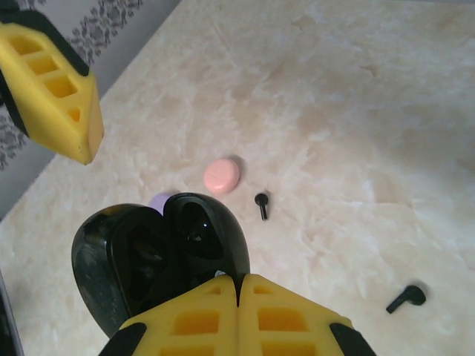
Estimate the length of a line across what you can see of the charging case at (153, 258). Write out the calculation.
Real size: about 5.5 cm
Endpoints: (75, 281), (242, 233)
Apparent size = sqrt((242 - 75)^2 + (281 - 233)^2) = 174 px
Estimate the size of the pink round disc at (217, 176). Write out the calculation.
Real size: about 4.7 cm
Endpoints: (204, 176), (239, 176)
Apparent size = 239 - 204 = 35 px
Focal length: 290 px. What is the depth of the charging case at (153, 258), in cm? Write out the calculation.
Distance = focal length * real size / apparent size = 290 * 5.5 / 174 = 9.2 cm
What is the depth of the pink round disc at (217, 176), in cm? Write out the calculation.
Distance = focal length * real size / apparent size = 290 * 4.7 / 35 = 38.9 cm
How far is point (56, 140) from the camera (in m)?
0.13
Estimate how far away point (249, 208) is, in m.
0.35
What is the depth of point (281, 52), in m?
0.44
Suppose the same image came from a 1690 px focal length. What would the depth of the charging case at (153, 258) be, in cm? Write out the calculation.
Distance = focal length * real size / apparent size = 1690 * 5.5 / 174 = 53.4 cm
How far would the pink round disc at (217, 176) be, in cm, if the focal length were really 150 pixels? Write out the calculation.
Distance = focal length * real size / apparent size = 150 * 4.7 / 35 = 20.1 cm
